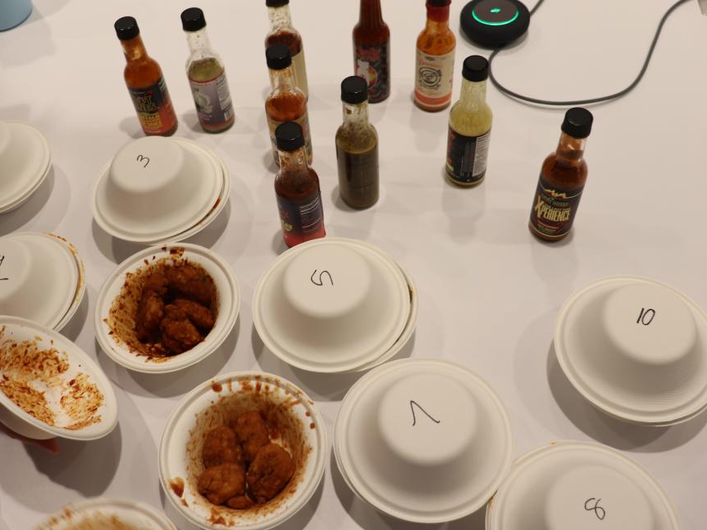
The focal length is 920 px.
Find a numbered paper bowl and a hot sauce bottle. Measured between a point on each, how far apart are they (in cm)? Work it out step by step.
Numbered paper bowl: pixel (422, 441), depth ≈ 75.6 cm
Hot sauce bottle: pixel (562, 180), depth ≈ 86.5 cm
Difference in the image plane ≈ 26.8 cm
Depth difference = 86.5 − 75.6 = 10.9 cm
Straight-line distance = √(difference in the image plane² + depth difference²) = √(26.8² + 10.9²) = 28.9 cm
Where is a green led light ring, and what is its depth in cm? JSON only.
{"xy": [495, 23], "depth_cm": 110.7}
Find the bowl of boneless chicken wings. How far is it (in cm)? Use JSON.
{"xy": [242, 452], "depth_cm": 81.6}
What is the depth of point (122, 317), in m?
0.885
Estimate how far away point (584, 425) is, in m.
0.833
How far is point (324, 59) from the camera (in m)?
1.156
